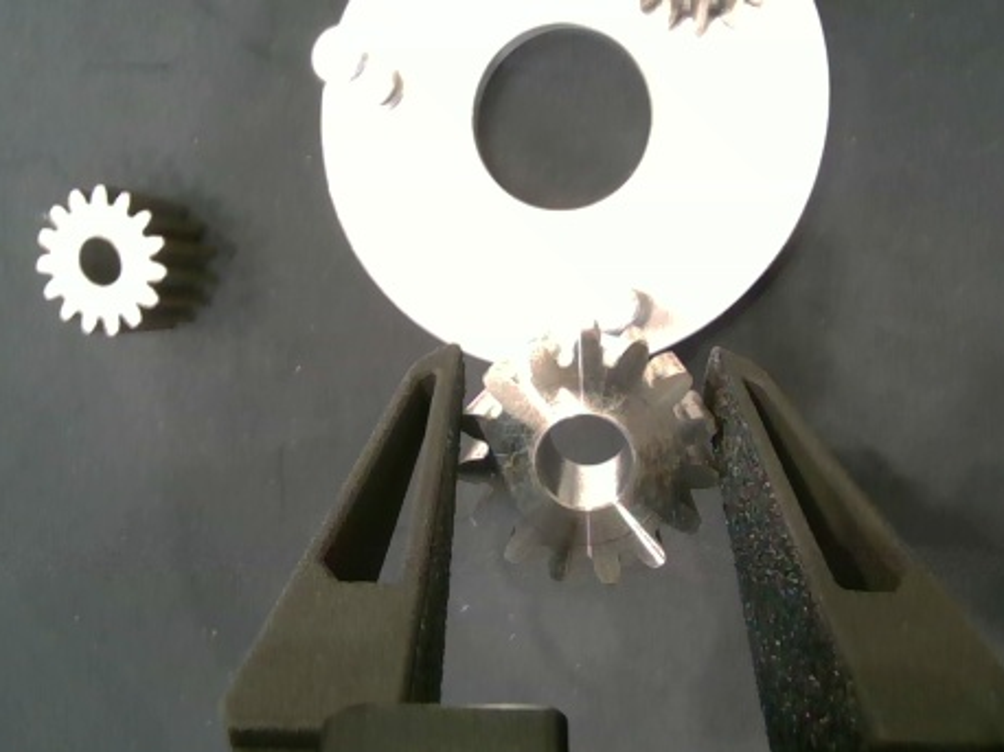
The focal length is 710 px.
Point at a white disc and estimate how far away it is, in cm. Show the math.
Position in the image: (503, 270)
Opposite edges: (327, 179), (814, 179)
Apparent size = 814 - 327 = 487 px
Real size ≈ 13.4 cm
Depth = focal length · real size / apparent size = 710 · 13.4 / 487 = 19.5 cm
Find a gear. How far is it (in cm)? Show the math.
Position in the image: (121, 261)
Opposite edges: (114, 333), (133, 196)
Apparent size = √((133 - 114)² + (333 - 196)²) = 138 px
Real size ≈ 3.9 cm
Depth = focal length · real size / apparent size = 710 · 3.9 / 138 = 20.1 cm
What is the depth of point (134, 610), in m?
0.24
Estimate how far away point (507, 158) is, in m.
0.20
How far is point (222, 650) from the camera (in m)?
0.24
